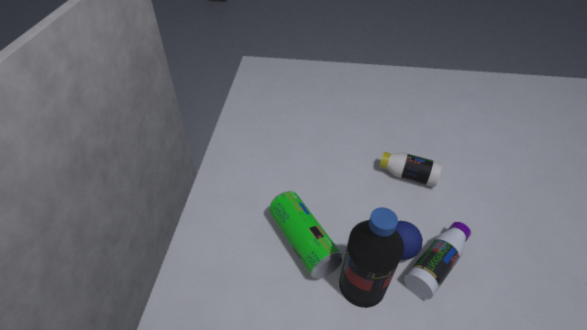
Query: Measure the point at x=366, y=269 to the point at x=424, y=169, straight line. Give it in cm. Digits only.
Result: 27
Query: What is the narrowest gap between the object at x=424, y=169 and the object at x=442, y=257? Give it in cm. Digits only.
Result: 8
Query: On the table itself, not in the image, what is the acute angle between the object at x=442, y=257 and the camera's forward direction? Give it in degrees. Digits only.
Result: 43
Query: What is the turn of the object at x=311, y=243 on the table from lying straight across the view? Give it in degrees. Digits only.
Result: 60
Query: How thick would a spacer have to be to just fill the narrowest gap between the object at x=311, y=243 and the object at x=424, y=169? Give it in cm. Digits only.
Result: 17
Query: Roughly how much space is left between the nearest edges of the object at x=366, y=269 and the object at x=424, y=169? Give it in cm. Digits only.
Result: 18
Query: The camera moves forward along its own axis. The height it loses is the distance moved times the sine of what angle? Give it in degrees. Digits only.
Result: 46
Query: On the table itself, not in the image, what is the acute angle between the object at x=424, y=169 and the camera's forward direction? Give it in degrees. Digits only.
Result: 69
